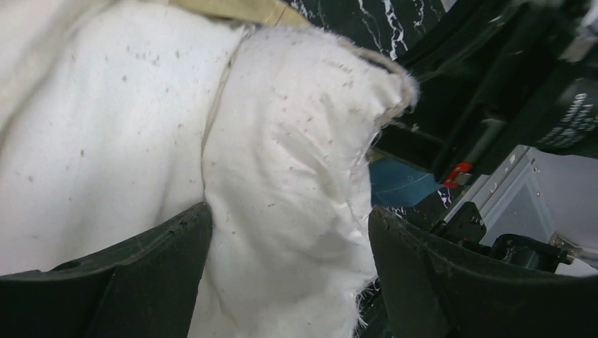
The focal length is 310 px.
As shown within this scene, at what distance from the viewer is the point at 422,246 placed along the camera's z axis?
9.0 centimetres

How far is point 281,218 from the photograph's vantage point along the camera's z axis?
140mm

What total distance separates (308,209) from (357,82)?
63 millimetres

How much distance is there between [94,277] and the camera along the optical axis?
62mm

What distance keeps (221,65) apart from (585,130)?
18.4 cm

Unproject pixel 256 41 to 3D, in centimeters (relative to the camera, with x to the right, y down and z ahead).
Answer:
(-2.0, -6.9, 16.0)

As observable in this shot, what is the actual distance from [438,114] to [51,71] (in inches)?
7.31

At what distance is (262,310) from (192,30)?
0.146 meters

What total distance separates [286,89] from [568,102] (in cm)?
13.1

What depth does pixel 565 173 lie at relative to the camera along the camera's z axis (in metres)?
0.553

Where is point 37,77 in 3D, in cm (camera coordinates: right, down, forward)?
(-10.0, -3.7, 11.8)

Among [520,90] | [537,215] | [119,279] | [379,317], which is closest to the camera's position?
[119,279]

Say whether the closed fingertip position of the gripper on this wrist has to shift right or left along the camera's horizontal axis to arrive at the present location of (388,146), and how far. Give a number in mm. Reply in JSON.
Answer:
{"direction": "right", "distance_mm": 61}

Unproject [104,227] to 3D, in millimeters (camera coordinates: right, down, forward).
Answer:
(-81, 24, 128)

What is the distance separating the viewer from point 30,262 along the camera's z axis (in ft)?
0.385

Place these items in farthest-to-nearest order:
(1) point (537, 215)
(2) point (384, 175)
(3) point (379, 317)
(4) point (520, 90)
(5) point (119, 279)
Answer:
1. (1) point (537, 215)
2. (3) point (379, 317)
3. (2) point (384, 175)
4. (4) point (520, 90)
5. (5) point (119, 279)

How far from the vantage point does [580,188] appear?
1.803 feet

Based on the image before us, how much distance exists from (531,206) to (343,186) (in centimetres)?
63.7

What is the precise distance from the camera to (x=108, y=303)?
67 millimetres

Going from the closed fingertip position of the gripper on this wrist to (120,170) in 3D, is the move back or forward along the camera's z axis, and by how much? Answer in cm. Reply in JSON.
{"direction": "back", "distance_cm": 2.0}

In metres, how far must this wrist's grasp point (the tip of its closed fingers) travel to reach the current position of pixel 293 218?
0.010

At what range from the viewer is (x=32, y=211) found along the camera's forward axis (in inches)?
4.51

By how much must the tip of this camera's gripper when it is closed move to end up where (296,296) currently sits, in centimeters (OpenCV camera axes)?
(0.4, 4.5, 0.4)

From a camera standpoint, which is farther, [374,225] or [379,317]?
[379,317]

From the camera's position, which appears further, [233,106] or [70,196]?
[233,106]

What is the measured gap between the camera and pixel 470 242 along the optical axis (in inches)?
18.19

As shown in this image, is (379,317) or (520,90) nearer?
(520,90)
